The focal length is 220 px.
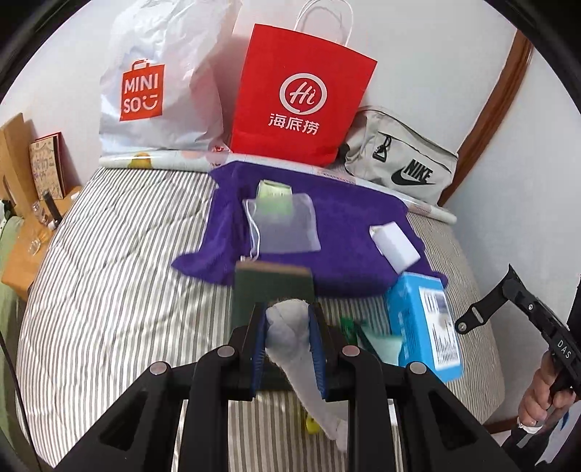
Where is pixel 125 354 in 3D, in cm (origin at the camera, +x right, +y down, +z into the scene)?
(-17.0, 10.8, 17.1)

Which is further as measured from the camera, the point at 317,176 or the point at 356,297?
the point at 317,176

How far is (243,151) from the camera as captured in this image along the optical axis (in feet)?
1.379

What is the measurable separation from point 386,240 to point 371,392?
0.323m

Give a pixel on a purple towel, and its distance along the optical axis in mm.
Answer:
[348, 232], 367 mm

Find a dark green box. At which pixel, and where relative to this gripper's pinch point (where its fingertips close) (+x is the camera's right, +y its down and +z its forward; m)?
(270,290), offset (-0.014, 0.000, 0.069)

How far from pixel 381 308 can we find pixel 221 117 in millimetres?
439

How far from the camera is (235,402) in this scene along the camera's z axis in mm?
182

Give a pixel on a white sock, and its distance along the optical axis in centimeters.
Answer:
(294,348), 11.0 centimeters

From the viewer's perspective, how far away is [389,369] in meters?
0.071

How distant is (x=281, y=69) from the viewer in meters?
0.284

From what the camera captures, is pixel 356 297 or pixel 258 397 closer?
pixel 258 397

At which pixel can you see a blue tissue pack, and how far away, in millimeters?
(425,322), 230 millimeters

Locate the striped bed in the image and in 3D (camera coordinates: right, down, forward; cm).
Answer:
(108, 261), at (-23.2, 1.2, 22.2)

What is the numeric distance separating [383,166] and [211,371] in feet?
1.635

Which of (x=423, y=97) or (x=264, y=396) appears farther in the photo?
(x=423, y=97)

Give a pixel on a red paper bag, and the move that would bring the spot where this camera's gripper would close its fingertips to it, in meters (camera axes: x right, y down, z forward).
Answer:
(301, 97), offset (0.026, -0.313, 0.201)

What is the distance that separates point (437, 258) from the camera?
422 mm

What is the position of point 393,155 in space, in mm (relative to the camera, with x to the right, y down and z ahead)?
(238, -216, 423)

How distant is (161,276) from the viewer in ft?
0.780

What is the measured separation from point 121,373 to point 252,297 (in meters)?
0.169

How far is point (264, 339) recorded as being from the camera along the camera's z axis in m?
0.102

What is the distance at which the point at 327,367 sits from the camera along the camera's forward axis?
0.072 metres
